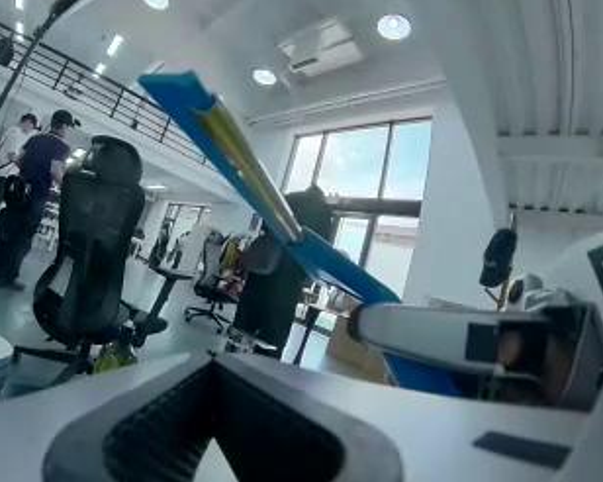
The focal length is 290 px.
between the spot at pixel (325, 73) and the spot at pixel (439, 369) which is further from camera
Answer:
The spot at pixel (325, 73).
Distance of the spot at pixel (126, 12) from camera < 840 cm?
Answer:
Yep.
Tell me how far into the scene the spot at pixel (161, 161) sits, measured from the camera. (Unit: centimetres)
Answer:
520 cm.
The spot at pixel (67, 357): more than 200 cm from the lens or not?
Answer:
Nope.
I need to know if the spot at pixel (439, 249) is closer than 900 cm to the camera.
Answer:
Yep.
